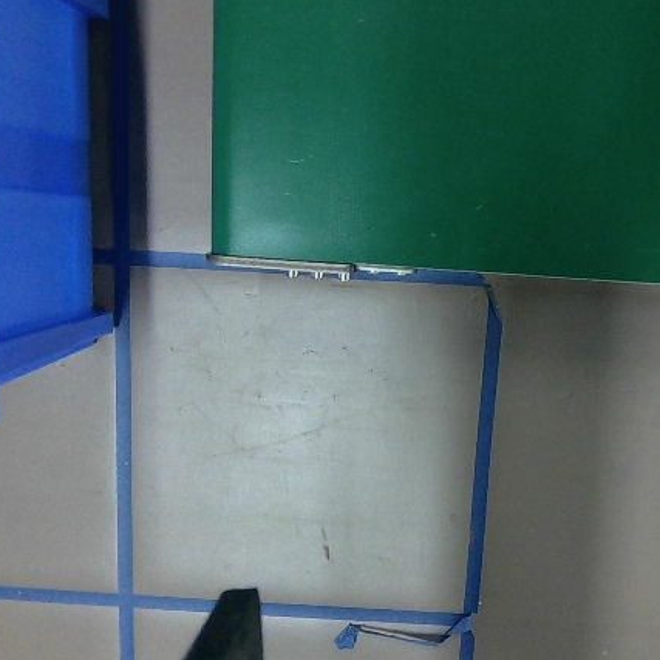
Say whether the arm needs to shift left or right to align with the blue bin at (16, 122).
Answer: Left
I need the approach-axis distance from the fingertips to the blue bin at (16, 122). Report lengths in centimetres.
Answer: Around 21.2 centimetres
